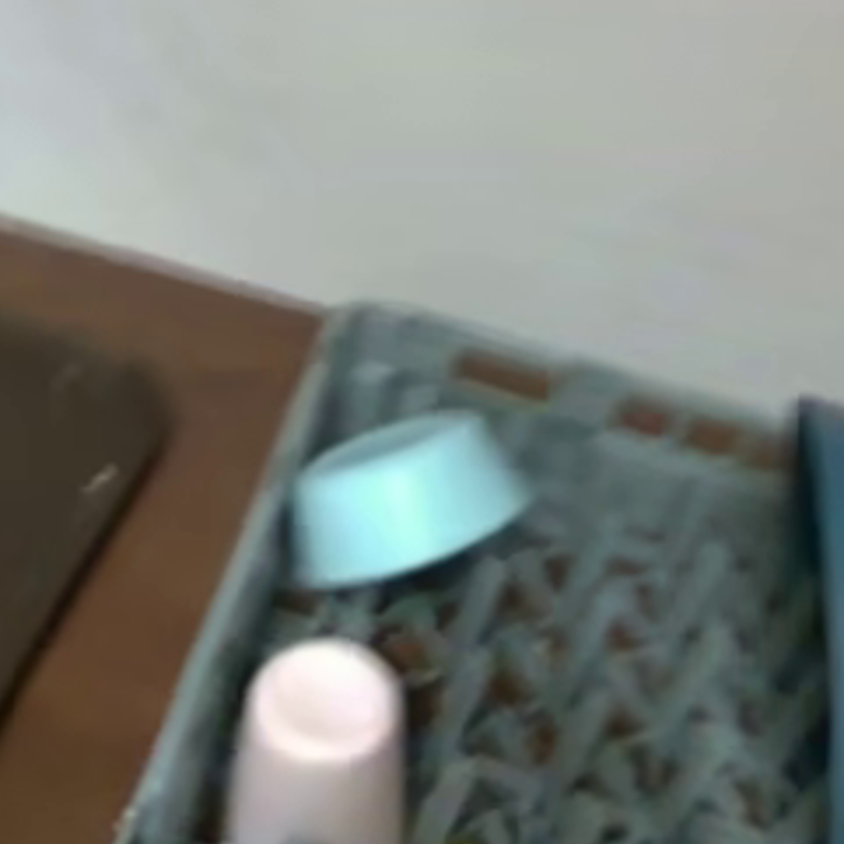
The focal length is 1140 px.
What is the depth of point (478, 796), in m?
0.513
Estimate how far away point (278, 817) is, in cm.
42.9
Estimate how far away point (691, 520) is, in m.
0.649
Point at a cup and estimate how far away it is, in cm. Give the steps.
Position in the image: (316, 793)
Opposite edges: (232, 772), (404, 772)
Apparent size = 404 − 232 = 172 px
Actual size ≈ 6.6 cm
Depth = focal length × actual size ÷ apparent size = 1140 × 6.6 ÷ 172 = 43.7 cm
